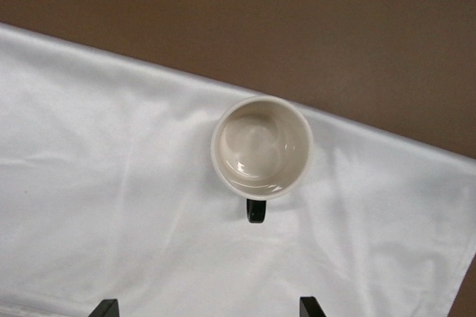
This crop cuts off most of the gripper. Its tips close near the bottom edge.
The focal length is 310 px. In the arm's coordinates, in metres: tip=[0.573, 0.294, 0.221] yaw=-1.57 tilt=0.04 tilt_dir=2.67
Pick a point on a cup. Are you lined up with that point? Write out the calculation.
Cup: pixel (262, 137)
Where the gripper would land: (223, 213)
Gap right in the picture ≈ 0.049 m
Gap up in the picture ≈ 0.091 m
Picture right, in the arm's axes = (cos(yaw), sin(yaw)) = (cos(-1.57), sin(-1.57)) = (0.001, -1.000)
Picture up, in the arm's axes = (-sin(yaw), cos(yaw)) = (1.000, 0.001)
Move = gap right × picture right + gap up × picture up = 0.049 × (0.001, -1.000) + 0.091 × (1.000, 0.001) = (0.091, -0.049) m
Target = tip + move = (0.573, 0.294) + (0.091, -0.049) = (0.664, 0.245) m
Length of the move = √(0.091² + (-0.049)²) = 0.103 m
Lined up (within 0.02 m)? 0.103 ≥ 0.02, so no
